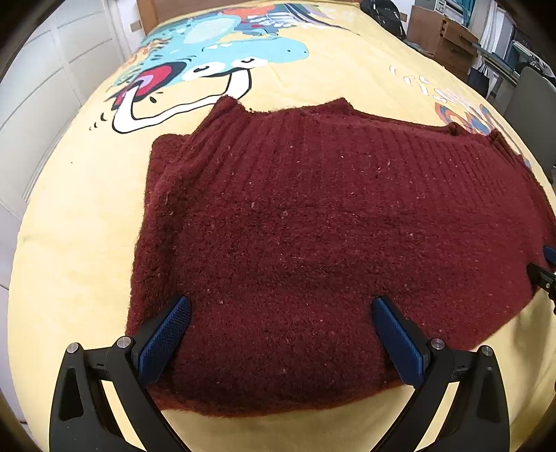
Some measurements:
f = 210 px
How much distance lies between the spot at pixel 237,232 and the dark red knitted sweater @ 312,236, point to point? [cm] Answer in JSON.
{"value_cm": 4.0}
What's the camera depth reading for the dark red knitted sweater @ 312,236? [cm] Answer in JSON.
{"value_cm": 11.1}
Okay, how far behind the spot at pixel 376,202 does the spot at pixel 201,74 sit? [cm] Answer in JSON.
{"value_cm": 16.3}
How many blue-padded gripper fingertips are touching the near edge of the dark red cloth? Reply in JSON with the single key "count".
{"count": 2}
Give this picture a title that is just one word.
Folding
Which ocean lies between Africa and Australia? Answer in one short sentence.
The Indian Ocean lies between Africa and Australia.
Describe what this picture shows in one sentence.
Black gripper fingers with blue pads hold a dark red piece of fabric over a pale yellow cover printed with colorful cartoon figures.
